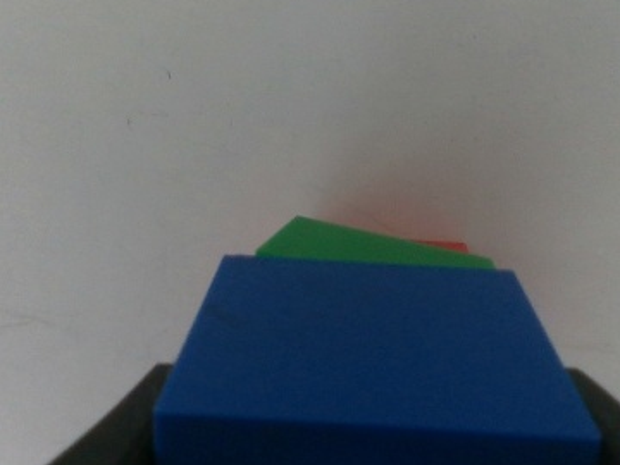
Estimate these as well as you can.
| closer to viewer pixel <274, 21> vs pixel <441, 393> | pixel <441, 393> |
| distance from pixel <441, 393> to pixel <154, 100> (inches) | 6 |
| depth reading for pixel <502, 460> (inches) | 4 |
